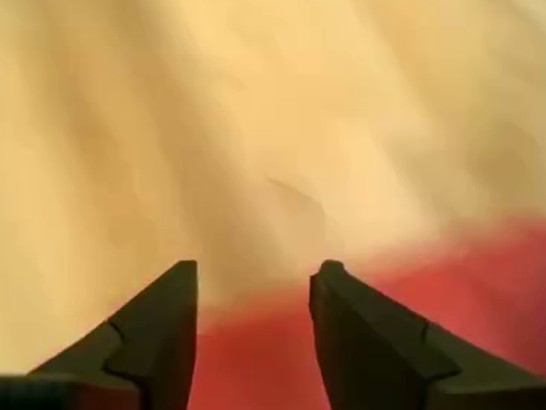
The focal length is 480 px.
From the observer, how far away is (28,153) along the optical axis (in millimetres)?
257

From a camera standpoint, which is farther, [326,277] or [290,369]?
[290,369]

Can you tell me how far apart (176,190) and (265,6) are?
0.369 feet

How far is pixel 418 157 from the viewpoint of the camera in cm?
23.9

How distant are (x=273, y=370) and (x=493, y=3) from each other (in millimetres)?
208

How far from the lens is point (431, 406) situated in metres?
0.064

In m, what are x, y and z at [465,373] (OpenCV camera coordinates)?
(0.024, 0.021, 0.065)

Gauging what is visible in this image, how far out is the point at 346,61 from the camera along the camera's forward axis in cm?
25.3

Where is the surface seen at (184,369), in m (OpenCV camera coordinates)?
(-0.018, 0.033, 0.094)

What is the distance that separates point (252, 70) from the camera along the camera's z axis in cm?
25.6

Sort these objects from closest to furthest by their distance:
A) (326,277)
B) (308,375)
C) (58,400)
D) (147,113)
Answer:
(58,400), (326,277), (308,375), (147,113)

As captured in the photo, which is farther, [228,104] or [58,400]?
[228,104]

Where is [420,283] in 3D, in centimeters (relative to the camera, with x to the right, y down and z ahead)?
(6.5, 3.5, 22.5)

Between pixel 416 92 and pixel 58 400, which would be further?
pixel 416 92

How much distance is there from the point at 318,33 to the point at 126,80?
0.108 meters

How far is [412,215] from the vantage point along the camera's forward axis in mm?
233

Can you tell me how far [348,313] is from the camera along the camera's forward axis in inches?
3.50

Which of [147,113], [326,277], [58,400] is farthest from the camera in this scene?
[147,113]

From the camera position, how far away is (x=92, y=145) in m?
0.255

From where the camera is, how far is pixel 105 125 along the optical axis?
257mm

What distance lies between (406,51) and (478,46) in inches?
1.31

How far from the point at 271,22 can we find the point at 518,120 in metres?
0.130

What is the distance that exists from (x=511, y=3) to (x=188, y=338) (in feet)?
0.789
